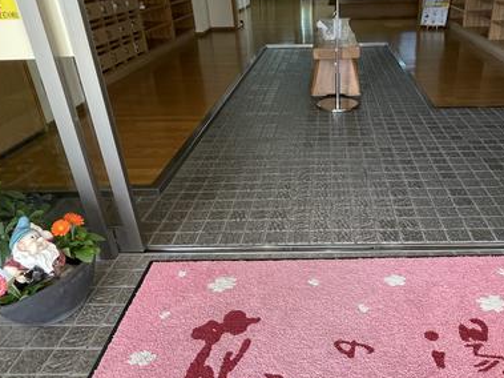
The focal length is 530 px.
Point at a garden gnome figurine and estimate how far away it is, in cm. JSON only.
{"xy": [32, 253], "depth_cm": 171.4}
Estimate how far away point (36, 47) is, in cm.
171.1
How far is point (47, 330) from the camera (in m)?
1.793
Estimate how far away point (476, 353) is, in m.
1.649
